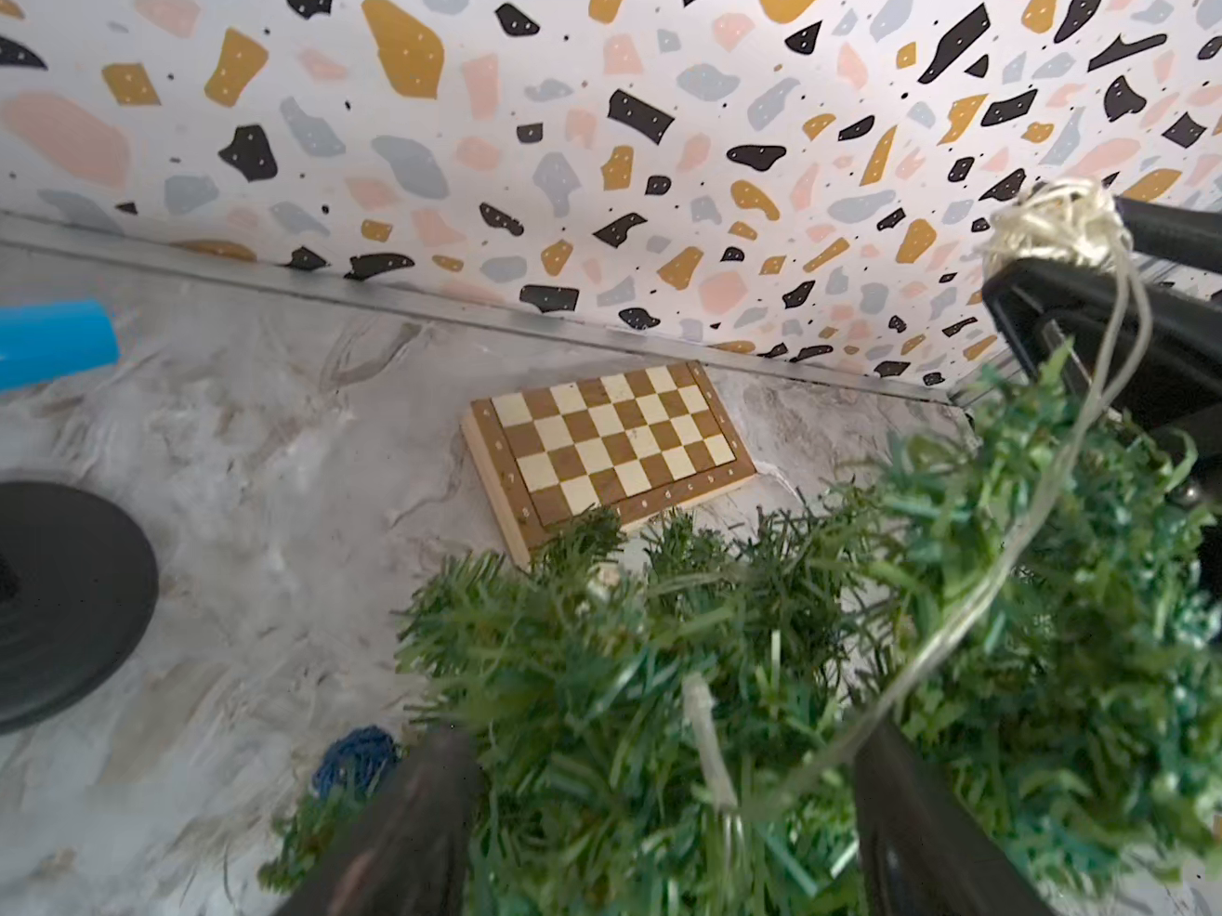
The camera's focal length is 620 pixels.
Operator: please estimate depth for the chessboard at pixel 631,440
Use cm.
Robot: 52
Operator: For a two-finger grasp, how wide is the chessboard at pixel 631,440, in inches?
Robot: 5
